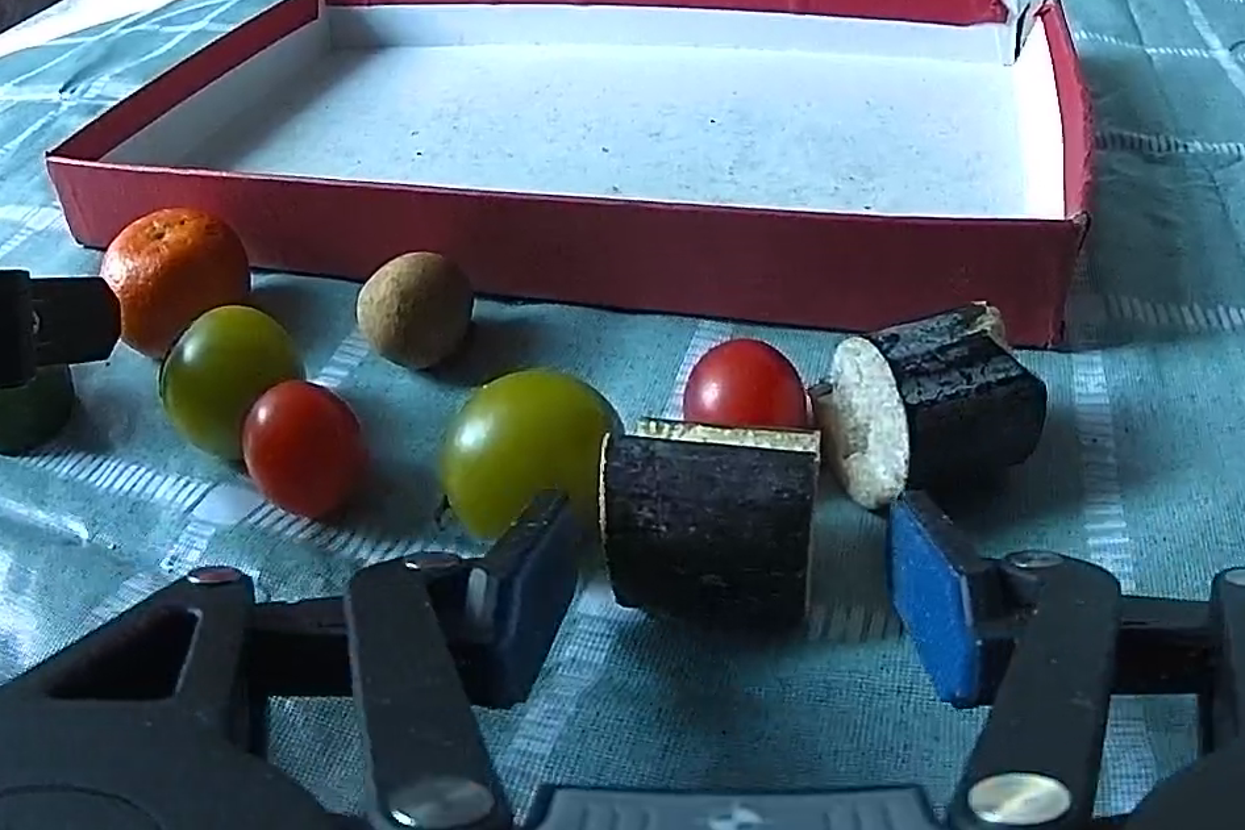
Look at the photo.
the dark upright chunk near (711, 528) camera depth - 15 cm.
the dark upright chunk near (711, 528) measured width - 3 cm.
